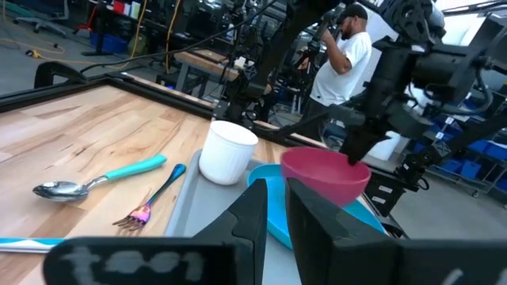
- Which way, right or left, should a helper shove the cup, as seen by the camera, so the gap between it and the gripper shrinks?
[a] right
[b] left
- a
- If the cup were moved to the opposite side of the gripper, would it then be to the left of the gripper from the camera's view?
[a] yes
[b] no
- b
